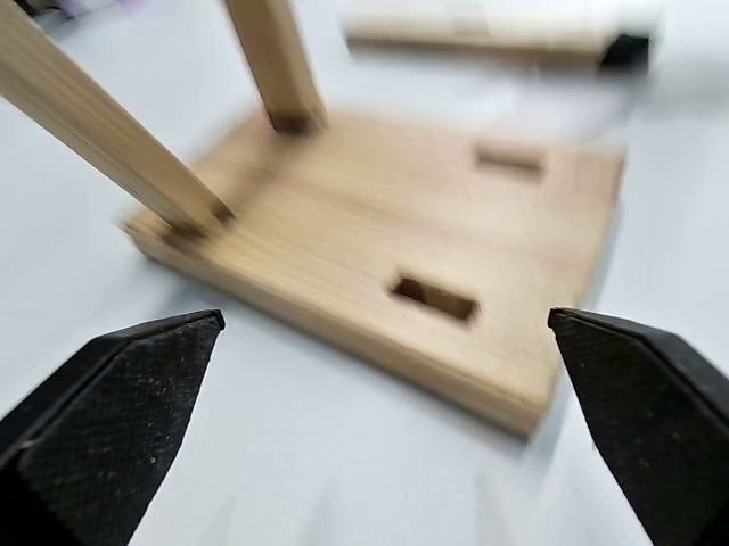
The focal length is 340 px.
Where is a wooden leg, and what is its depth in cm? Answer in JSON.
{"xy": [41, 80], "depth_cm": 11.5}
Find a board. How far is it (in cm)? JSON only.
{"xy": [422, 245], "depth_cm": 17.1}
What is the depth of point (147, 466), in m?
0.067
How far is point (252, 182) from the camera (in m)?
0.212
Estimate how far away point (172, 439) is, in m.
0.075
